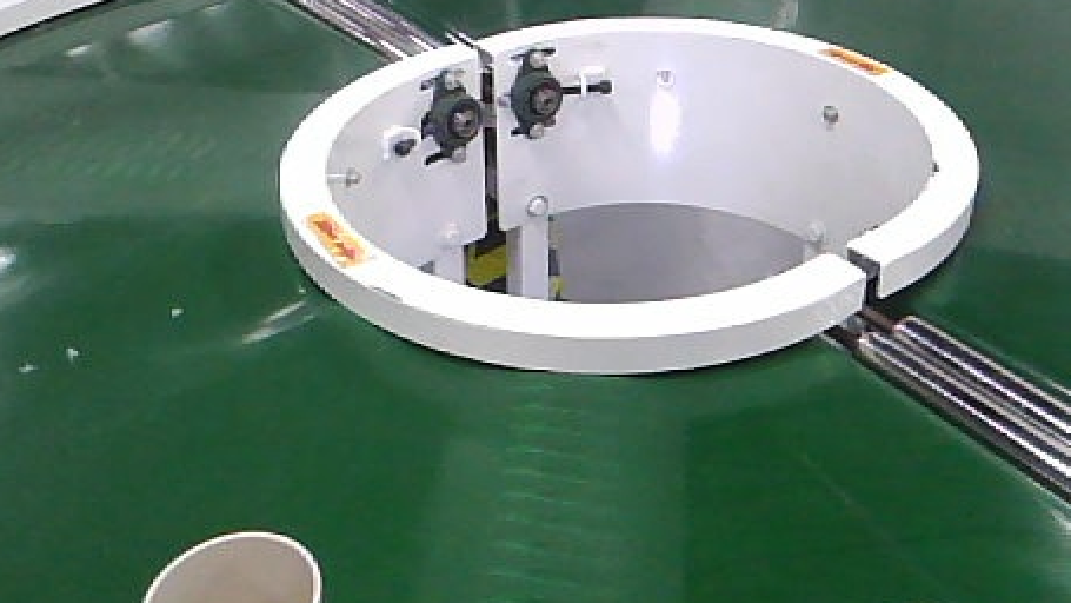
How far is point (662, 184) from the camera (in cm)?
140.5
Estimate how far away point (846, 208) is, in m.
1.266
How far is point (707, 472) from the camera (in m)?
0.743
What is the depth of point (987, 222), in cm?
101.9
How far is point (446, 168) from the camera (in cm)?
126.9
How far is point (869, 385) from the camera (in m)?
0.823
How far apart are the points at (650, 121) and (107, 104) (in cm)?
60.7
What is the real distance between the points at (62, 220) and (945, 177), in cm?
78.0
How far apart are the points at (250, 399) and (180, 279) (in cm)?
17.8
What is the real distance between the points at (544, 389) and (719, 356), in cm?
12.5
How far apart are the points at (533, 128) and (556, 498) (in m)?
0.660
